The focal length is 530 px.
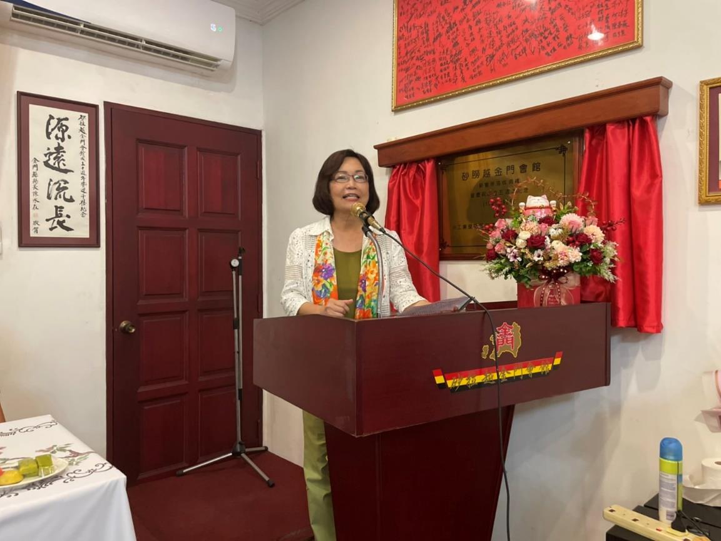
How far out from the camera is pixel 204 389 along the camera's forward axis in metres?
3.30

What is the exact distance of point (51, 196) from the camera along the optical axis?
275 centimetres

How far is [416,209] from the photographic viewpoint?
8.18ft

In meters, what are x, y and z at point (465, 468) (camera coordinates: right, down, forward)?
(0.32, 0.60, 1.59)

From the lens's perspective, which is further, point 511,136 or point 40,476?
point 511,136

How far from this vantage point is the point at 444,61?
2434 mm

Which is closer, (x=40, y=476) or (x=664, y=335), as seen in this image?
(x=40, y=476)

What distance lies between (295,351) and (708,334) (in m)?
1.33

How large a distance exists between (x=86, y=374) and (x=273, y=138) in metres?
1.82

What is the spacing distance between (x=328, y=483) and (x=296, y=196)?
1.84 m

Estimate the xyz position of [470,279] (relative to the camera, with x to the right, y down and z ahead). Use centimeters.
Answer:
(49, 4, 233)

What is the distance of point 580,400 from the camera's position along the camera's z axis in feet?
6.56

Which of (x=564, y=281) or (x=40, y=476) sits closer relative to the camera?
(x=40, y=476)

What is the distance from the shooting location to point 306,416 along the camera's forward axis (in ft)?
6.94

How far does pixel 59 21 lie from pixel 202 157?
99 cm

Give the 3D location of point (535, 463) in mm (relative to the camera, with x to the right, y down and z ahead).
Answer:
(703, 776, 2133)

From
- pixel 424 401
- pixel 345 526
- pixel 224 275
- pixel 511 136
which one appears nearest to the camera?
pixel 424 401

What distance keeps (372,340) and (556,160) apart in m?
1.32

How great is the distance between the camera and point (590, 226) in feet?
5.26

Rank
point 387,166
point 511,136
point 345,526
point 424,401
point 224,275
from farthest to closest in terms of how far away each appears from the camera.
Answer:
point 224,275, point 387,166, point 511,136, point 345,526, point 424,401

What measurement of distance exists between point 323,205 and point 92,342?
66.2 inches

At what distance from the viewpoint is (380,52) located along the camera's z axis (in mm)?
2762

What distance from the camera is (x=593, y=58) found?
1.94m
